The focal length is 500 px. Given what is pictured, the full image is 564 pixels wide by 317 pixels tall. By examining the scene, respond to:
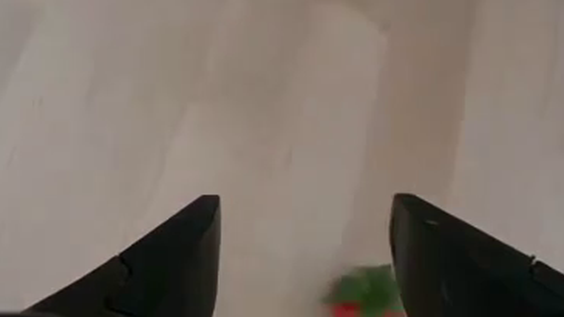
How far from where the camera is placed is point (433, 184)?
267 millimetres

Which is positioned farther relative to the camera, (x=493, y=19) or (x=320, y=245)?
(x=493, y=19)

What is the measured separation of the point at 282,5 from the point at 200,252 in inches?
8.96

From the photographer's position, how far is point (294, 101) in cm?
27.0

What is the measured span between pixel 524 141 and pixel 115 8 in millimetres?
239

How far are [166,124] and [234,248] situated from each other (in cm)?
7.2

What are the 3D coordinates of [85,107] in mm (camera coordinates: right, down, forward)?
(-102, -27, 252)

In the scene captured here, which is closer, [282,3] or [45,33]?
[45,33]

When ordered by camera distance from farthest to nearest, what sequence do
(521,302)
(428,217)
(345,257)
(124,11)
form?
(124,11) > (345,257) > (428,217) > (521,302)

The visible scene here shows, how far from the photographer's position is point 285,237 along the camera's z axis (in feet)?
0.813

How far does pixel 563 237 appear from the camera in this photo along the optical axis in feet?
0.884

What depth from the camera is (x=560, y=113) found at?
0.292 m

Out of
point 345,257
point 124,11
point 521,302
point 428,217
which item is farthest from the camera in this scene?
point 124,11

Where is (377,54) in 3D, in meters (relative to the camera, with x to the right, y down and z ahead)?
(0.054, -0.059, 0.286)

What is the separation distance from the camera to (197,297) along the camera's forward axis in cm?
8.6

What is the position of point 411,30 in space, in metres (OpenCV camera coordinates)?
(0.075, -0.075, 0.294)

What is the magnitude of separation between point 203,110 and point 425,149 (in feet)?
0.394

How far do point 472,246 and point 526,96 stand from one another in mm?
242

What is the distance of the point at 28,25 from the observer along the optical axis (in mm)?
261

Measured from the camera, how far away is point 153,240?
81mm

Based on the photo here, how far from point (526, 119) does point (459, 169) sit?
0.052 metres

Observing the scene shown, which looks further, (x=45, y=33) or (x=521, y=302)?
(x=45, y=33)

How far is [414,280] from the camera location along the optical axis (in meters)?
0.088
